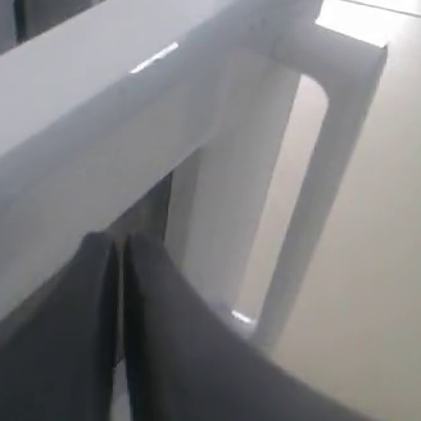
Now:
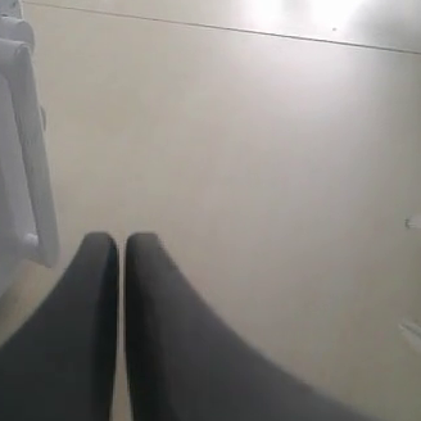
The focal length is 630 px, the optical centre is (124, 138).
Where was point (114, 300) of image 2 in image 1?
on the gripper
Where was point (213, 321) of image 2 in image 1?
on the gripper
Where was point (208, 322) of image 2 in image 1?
on the gripper
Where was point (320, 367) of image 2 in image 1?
out of view
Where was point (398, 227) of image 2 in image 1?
out of view
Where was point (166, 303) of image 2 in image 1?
on the gripper
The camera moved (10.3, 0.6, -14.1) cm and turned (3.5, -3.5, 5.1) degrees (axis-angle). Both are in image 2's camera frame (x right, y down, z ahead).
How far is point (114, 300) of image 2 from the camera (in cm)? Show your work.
Match in image 1: it moves with the camera, so can't triangulate
Depth ≈ 9.2 cm
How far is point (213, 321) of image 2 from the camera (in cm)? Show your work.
Match in image 1: it moves with the camera, so can't triangulate
Depth ≈ 8.4 cm
